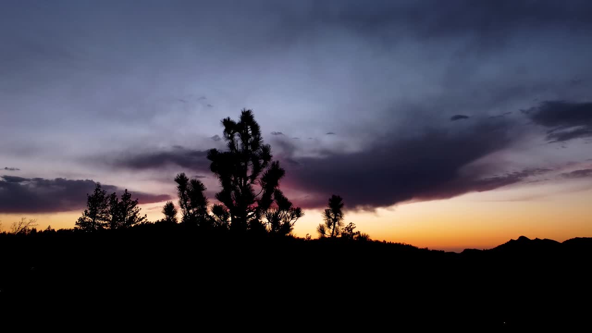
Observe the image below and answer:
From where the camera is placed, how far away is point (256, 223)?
23.3 metres

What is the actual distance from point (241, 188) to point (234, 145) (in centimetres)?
344

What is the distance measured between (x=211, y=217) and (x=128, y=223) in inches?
996

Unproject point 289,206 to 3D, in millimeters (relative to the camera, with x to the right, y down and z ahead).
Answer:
(-509, 3036, 24047)

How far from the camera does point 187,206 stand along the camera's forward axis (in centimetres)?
2633

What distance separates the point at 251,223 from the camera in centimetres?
2330

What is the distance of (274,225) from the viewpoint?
930 inches

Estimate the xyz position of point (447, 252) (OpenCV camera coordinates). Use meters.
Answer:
(9.93, 5.64, 20.70)

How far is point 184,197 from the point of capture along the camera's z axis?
2652 cm

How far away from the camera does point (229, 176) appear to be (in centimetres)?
2367

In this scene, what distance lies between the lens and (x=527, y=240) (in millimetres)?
16766

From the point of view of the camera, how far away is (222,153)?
23391 millimetres

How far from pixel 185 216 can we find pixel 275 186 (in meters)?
8.19

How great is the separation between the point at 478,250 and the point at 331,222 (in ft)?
45.8

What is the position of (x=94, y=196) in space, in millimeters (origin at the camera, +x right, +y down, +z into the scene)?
(-27613, 4153, 43438)

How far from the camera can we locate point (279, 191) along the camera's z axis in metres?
24.1

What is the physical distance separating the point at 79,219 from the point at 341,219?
120 feet
